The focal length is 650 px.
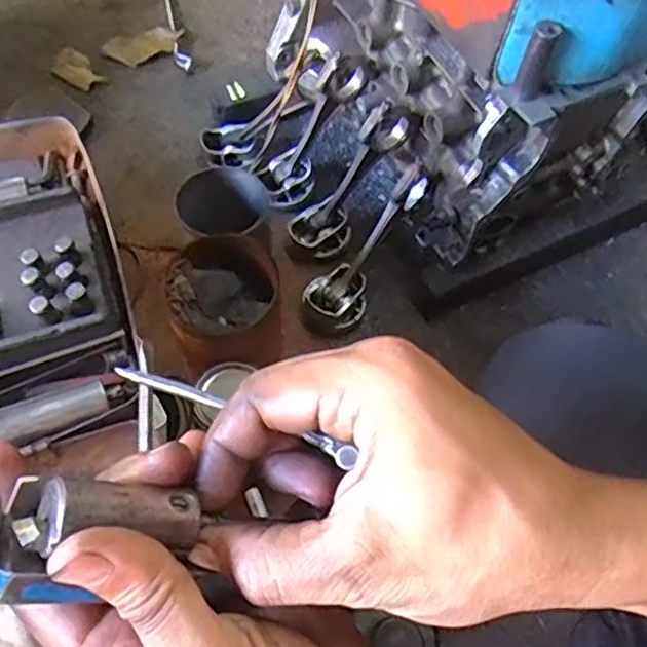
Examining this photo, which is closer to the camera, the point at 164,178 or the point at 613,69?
the point at 613,69

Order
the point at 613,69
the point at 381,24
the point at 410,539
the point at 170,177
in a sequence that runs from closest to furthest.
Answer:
the point at 410,539
the point at 613,69
the point at 381,24
the point at 170,177

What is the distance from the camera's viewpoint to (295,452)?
219 millimetres

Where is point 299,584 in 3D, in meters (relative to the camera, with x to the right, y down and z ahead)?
(-0.007, 0.075, 0.187)

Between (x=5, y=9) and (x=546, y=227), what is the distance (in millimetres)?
877

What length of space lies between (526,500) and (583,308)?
2.240ft

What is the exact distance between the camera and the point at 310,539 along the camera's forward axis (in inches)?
7.52

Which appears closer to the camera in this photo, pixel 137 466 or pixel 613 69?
pixel 137 466

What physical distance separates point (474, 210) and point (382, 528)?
21.24 inches

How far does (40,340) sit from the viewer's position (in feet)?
1.064

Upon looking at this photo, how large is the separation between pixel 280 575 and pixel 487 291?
2.083 feet

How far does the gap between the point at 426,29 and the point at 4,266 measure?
0.505 m

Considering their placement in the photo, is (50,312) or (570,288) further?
(570,288)

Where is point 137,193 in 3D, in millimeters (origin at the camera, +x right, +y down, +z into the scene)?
(-250, -174, 873)

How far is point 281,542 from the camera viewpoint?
192 mm

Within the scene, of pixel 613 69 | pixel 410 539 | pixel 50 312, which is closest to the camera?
pixel 410 539

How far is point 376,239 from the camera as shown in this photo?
2.456ft

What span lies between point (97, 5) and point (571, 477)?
1.066 meters

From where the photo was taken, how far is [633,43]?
57.3 centimetres

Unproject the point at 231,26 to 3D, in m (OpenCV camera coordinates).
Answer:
(-0.146, -0.472, 1.032)

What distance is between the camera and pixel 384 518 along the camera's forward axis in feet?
0.603

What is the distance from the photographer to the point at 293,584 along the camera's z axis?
187 mm

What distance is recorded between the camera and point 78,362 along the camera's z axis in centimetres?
33.9
